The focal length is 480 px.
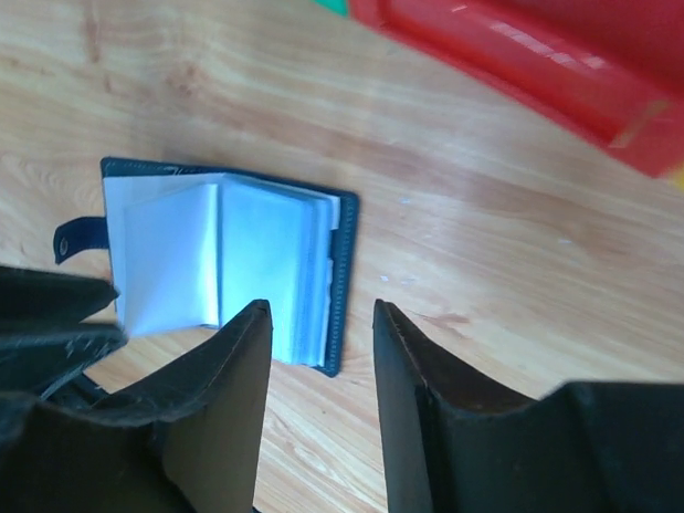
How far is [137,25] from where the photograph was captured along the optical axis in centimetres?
27.6

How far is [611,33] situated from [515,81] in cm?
4.1

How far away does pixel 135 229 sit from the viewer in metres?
0.252

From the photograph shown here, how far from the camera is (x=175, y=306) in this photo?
0.915 ft

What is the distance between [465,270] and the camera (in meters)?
0.214

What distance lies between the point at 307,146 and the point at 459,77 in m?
0.080

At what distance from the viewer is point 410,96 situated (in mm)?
206

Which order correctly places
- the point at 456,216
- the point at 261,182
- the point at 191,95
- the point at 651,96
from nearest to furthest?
the point at 651,96 < the point at 456,216 < the point at 261,182 < the point at 191,95

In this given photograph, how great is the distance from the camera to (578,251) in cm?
18.9

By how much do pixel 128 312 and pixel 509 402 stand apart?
24.5cm

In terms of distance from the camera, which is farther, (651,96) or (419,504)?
(651,96)

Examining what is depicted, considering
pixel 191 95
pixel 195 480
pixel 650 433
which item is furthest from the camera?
pixel 191 95

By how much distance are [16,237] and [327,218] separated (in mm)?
343

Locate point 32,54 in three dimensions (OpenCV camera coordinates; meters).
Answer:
(-0.227, -0.148, 0.335)

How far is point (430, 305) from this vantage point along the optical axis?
22.7 cm

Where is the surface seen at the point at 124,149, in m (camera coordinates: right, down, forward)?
(-0.146, -0.071, 0.310)

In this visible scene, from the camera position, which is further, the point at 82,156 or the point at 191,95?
the point at 82,156

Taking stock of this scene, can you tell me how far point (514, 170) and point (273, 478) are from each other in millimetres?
251

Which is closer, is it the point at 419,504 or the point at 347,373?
the point at 419,504

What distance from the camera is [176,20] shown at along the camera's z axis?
0.260 metres

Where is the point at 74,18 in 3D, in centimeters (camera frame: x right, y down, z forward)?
(-17.7, -15.8, 30.3)

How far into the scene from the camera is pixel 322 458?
0.290m

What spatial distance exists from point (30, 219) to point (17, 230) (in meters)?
0.030
